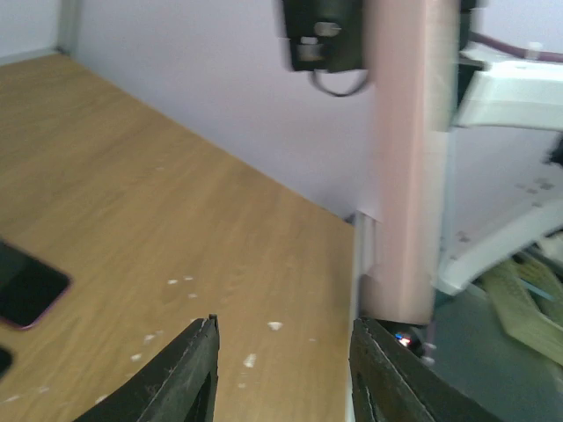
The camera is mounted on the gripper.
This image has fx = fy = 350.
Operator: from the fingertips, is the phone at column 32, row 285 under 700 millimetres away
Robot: Yes
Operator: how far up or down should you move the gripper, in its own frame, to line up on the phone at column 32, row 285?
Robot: Down: 144 millimetres
